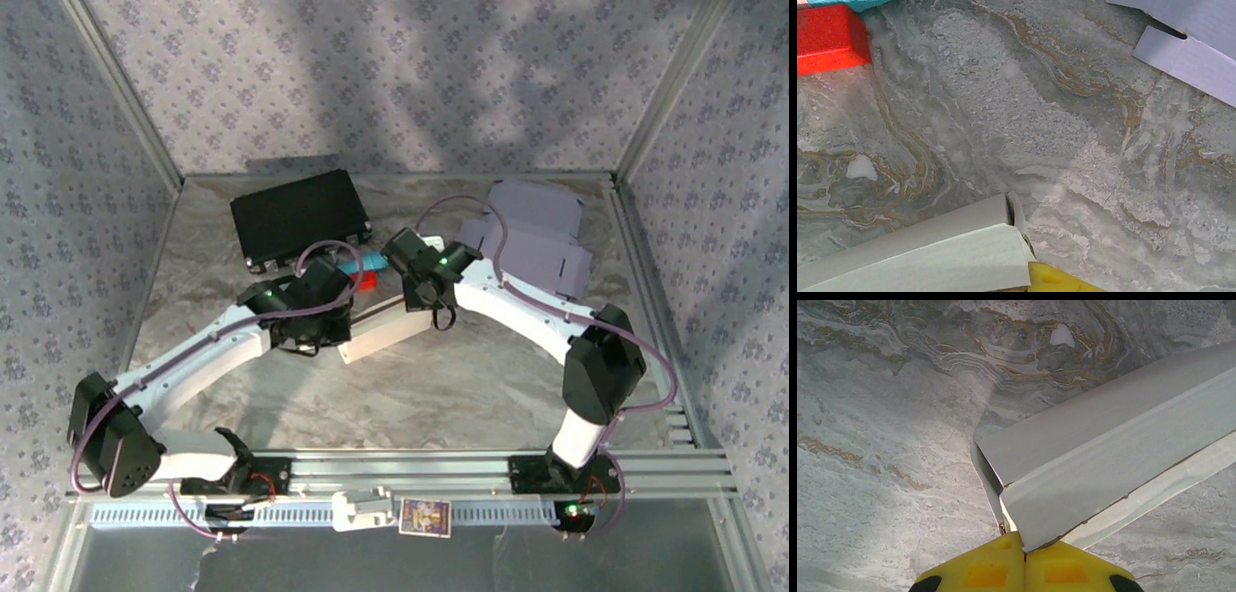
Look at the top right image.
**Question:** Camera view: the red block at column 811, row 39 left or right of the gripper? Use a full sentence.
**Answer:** In this image, the red block at column 811, row 39 sits on the gripper's left.

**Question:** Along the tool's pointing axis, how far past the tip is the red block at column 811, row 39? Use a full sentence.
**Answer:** The approach-axis offset between the TCP and the red block at column 811, row 39 is 13.7 centimeters.

